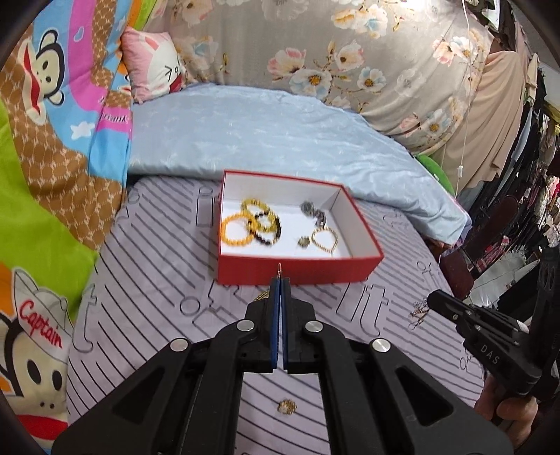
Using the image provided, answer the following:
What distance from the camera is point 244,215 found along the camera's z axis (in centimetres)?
35.6

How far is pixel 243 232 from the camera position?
34.0 cm

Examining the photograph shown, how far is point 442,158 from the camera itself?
1060 mm

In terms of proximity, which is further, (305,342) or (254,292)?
(254,292)

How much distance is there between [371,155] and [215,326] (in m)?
0.744

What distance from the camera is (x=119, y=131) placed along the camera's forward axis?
1.168ft

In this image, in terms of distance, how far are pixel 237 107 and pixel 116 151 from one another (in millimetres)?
526

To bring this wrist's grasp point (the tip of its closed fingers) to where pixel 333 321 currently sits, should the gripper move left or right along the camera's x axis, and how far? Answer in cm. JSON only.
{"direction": "right", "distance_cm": 7.2}

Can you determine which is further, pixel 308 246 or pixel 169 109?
pixel 169 109

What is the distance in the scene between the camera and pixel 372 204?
1.699ft

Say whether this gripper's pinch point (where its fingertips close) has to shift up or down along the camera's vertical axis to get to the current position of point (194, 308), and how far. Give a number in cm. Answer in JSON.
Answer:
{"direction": "down", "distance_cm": 6.3}

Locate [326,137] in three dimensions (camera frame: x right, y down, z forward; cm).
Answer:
(16.6, -32.2, 70.8)

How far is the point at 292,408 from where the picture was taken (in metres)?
0.172

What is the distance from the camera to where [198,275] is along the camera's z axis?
10.48 inches

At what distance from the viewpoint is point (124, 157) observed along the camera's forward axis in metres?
0.338

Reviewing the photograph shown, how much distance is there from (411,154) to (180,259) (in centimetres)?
127.8

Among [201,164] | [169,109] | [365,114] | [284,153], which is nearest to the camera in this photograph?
[201,164]

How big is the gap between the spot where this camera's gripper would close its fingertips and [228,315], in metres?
0.145

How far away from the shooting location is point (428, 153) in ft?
3.571

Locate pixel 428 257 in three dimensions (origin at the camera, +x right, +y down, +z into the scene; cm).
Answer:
(35.5, 7.1, 42.5)

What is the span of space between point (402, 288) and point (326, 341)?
0.343 m

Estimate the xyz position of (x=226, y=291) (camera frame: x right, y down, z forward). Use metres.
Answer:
(-0.069, 0.082, 0.262)

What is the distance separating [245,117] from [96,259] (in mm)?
613

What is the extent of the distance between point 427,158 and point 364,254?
1101 millimetres

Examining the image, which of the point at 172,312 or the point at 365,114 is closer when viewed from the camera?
the point at 172,312

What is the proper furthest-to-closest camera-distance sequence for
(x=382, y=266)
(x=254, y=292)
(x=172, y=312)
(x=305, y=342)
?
(x=382, y=266) > (x=254, y=292) > (x=172, y=312) > (x=305, y=342)

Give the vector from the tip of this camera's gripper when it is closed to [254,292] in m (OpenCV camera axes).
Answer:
(-0.033, 0.051, 0.142)
